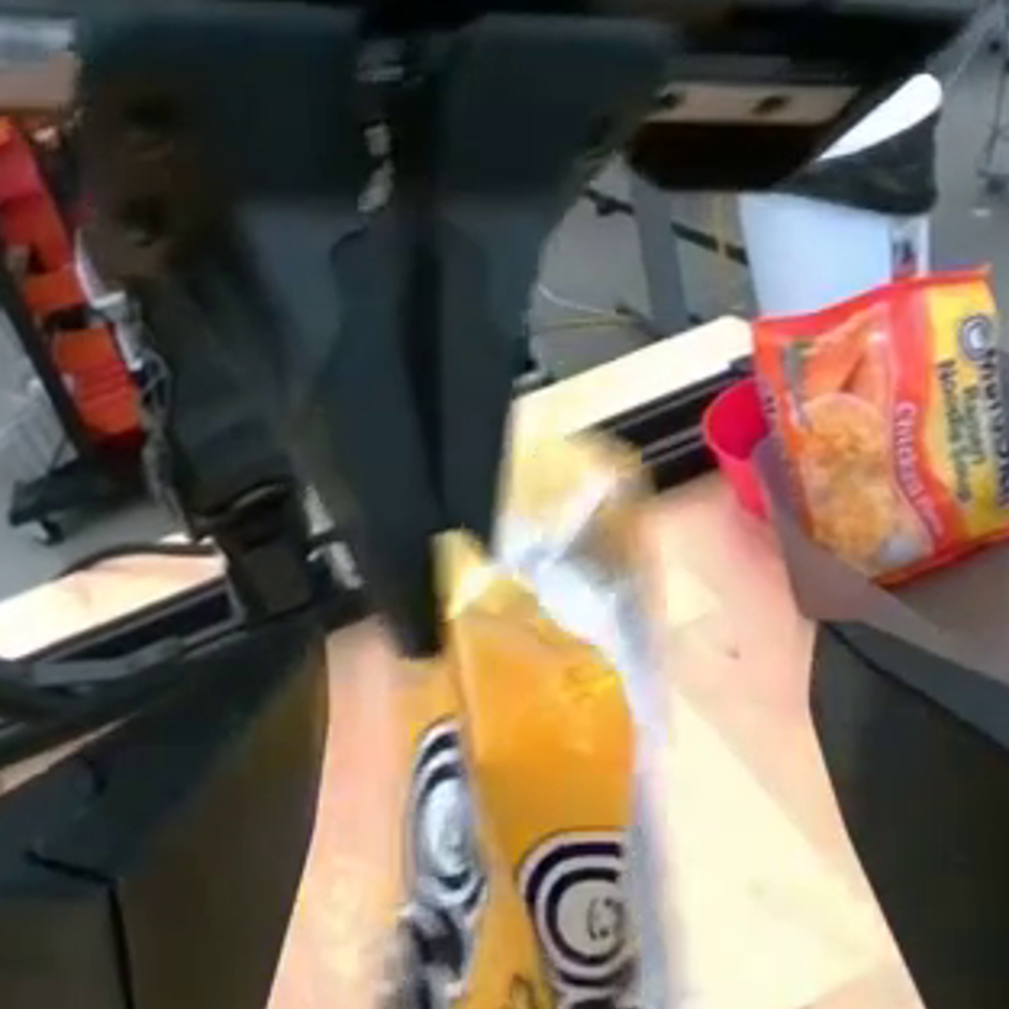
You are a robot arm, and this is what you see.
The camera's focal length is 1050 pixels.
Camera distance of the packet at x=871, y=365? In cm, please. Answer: 45.8
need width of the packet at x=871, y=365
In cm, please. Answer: 10.4
